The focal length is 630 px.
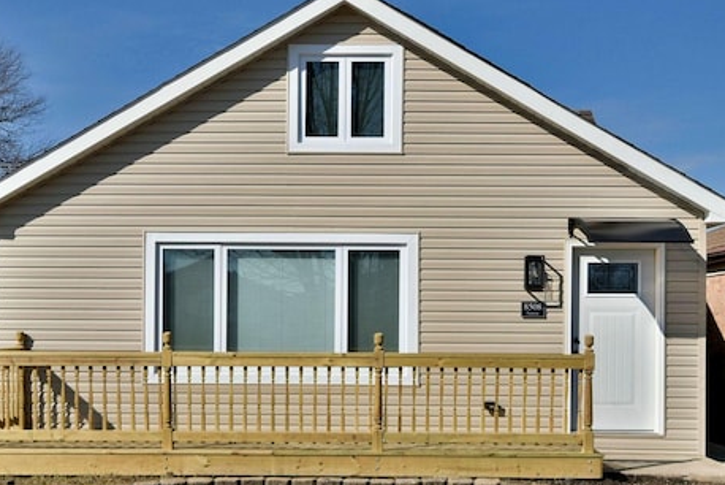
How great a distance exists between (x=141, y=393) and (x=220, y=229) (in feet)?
6.33

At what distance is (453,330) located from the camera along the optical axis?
6666 mm

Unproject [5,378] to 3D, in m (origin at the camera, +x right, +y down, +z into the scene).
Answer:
(-3.51, 1.33, 6.06)

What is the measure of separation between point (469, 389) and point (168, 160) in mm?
3918

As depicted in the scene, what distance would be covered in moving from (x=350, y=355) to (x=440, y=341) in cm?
134

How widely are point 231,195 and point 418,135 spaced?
2.12 m

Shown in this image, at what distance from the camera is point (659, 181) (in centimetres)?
657

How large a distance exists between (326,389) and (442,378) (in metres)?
1.46

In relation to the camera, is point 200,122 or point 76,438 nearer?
point 76,438

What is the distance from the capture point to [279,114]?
22.2ft

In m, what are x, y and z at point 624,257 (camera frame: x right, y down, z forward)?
(2.82, 0.16, 6.79)

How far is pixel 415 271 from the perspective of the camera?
21.8 feet

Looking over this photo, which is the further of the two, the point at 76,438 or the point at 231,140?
the point at 231,140

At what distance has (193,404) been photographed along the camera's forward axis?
6.60 m

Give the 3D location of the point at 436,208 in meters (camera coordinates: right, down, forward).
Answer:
(0.79, -0.37, 6.74)

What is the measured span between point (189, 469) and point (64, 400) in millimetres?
1409

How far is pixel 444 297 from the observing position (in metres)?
6.67

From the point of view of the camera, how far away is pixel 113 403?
6.54 meters

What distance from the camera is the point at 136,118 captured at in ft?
21.4

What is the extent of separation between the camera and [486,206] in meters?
6.76
